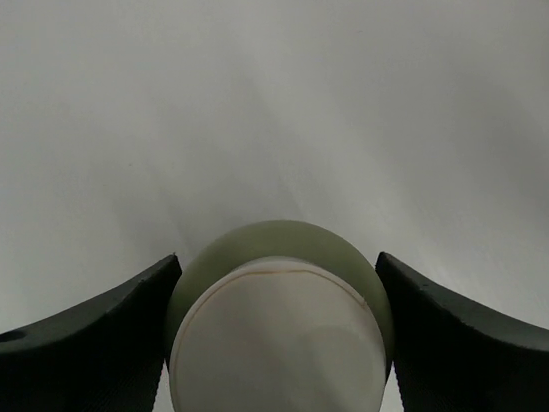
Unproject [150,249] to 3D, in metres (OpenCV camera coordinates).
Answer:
(-0.076, 0.027, 0.240)

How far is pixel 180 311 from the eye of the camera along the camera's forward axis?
10.9 cm

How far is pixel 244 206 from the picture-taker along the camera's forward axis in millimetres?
242

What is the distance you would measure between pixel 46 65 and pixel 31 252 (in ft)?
0.40

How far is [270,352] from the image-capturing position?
0.09 metres

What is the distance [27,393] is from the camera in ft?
0.21

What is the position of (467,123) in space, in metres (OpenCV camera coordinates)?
(0.124, -0.053, 0.248)

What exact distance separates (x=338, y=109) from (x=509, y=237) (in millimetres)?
134

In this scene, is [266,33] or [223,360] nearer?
[223,360]

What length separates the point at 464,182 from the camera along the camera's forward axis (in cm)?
24.3

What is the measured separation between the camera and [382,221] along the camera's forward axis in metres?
0.24

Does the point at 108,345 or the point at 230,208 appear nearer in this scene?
the point at 108,345

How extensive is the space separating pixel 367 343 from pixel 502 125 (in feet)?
0.72

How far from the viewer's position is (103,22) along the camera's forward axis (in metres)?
0.26

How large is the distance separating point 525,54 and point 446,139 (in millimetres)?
80

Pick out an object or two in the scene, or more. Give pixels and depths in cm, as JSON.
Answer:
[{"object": "pale-green cylinder", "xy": [279, 343], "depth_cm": 8.6}]

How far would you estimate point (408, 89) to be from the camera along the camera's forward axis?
25.1 centimetres

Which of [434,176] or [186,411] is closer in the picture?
[186,411]
